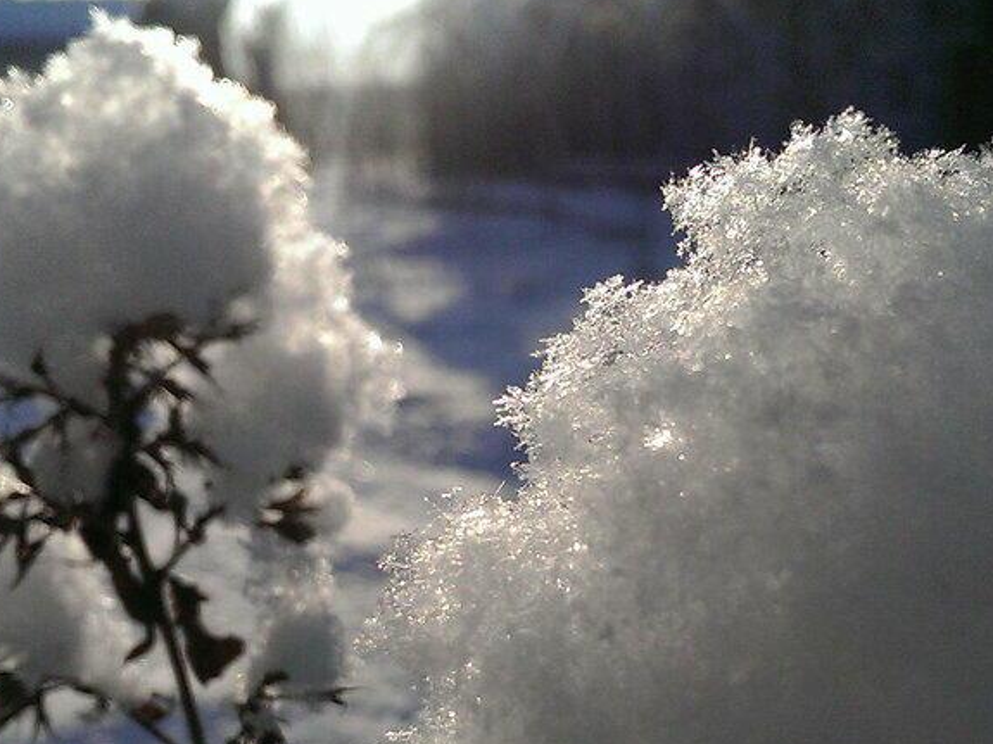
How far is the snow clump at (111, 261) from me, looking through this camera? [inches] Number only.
12.3

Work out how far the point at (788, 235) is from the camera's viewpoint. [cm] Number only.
21.0

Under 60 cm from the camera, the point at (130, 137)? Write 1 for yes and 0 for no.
1

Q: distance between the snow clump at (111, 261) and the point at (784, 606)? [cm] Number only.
17.1

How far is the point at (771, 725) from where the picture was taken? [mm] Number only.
196

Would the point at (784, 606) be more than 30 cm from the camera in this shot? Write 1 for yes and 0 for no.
0

